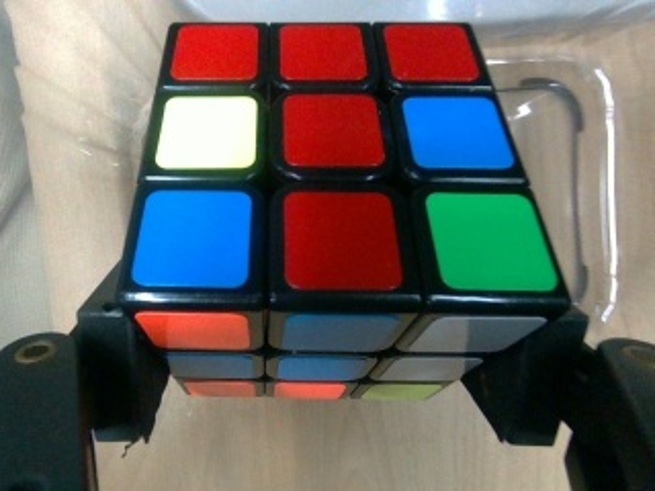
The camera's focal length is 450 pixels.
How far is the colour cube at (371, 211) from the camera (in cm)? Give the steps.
True span ~ 6.1 cm
Opposite edges: (134, 211), (537, 211)
Span in pixels = 537 - 134 = 403 px
Depth = focal length * true span / span in pixels = 450 * 6.1 / 403 = 6.8 cm
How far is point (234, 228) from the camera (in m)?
0.067
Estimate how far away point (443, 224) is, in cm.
6.6
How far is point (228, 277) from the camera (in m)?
0.063
